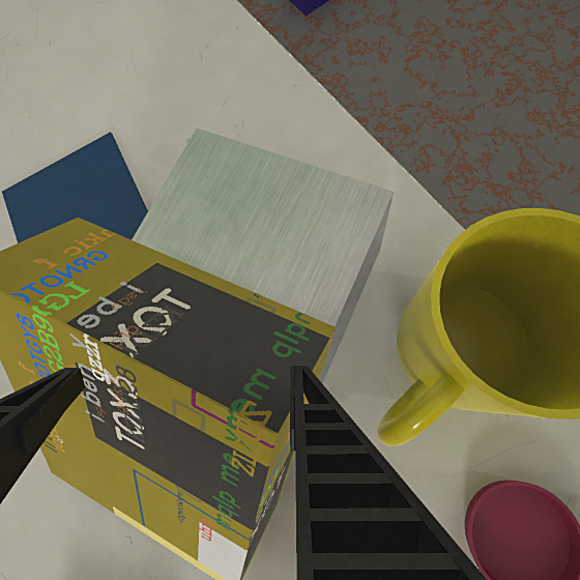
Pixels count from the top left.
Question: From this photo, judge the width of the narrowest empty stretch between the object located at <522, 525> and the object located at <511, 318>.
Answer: 4 centimeters

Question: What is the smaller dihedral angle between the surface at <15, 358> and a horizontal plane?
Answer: 50 deg

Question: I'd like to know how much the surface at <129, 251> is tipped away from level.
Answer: 40 deg

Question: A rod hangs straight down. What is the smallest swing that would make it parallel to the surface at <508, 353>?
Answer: 90 deg

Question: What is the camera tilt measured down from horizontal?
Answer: 72 deg

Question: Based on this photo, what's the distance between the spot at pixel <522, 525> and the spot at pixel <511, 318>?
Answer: 11 centimeters

